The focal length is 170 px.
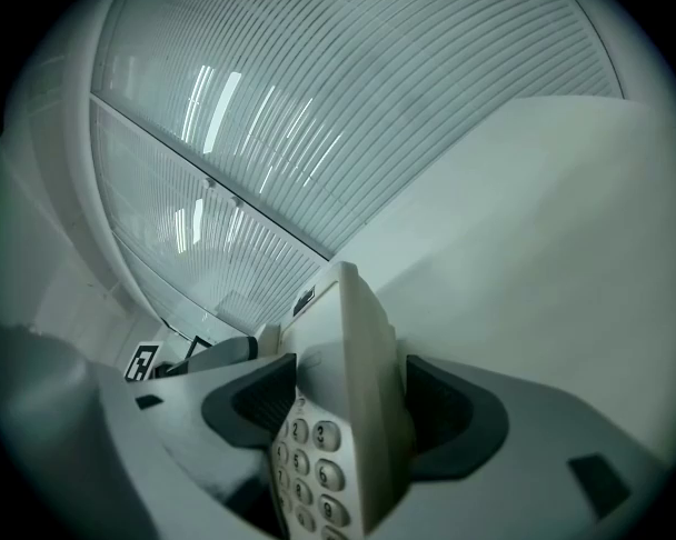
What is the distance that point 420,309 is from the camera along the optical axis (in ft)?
0.497

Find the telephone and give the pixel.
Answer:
[320, 440]

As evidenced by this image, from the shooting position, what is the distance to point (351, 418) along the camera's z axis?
6.1 cm

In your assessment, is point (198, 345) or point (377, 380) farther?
point (198, 345)

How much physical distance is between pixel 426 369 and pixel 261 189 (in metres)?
0.526

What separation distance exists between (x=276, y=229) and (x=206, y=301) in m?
0.983

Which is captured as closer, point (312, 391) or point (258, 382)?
point (258, 382)

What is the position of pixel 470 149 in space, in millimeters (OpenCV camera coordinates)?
(239, -221, 215)

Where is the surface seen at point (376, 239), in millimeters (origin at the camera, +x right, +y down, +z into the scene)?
(81, -64, 344)

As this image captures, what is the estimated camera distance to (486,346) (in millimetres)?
82

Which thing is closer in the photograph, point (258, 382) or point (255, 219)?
point (258, 382)

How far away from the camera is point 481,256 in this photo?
12.2 cm

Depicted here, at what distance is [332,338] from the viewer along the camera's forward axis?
3.64 inches

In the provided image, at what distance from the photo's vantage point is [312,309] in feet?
0.386

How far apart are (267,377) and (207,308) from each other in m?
1.427

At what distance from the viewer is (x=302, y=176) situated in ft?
1.280

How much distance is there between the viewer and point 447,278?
0.473 feet

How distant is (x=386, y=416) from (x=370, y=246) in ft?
1.019
